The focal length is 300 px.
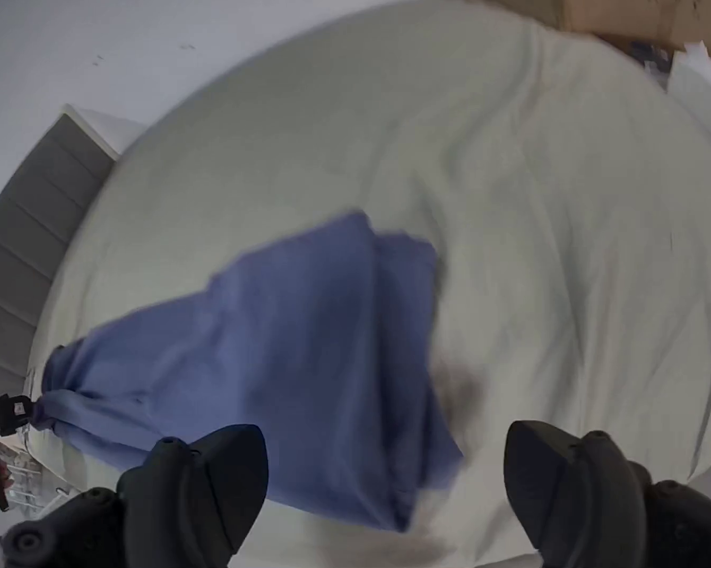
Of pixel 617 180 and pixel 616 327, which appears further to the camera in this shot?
pixel 617 180

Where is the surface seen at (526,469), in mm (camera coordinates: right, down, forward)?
(50, 56, 69)

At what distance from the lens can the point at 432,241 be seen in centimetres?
21.5

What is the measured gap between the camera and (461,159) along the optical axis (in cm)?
24.3

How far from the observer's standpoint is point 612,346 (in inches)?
5.33

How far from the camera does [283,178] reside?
1.051 feet

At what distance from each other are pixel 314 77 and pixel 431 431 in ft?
1.83

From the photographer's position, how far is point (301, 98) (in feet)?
1.39

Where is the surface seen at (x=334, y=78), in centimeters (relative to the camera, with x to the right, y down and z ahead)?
(-4.1, -33.6, 42.2)

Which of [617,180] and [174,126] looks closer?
[617,180]

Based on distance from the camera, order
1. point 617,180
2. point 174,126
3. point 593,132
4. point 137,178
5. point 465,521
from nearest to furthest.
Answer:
point 465,521, point 617,180, point 593,132, point 137,178, point 174,126

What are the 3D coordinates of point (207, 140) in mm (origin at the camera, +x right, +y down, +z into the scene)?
(-283, -271, 491)

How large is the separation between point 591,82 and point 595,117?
9.6 cm

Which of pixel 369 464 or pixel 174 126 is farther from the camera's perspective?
pixel 174 126

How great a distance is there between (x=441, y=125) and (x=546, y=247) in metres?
0.17

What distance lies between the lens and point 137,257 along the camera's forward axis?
389mm

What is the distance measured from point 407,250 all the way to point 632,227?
0.582 ft

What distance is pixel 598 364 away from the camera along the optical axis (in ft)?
0.44

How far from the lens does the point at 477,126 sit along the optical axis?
25.7 centimetres

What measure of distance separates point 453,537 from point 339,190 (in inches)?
11.24

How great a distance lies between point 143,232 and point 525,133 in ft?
1.79

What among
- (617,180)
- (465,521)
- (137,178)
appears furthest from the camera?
(137,178)

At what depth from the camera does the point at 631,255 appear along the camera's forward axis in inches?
5.99
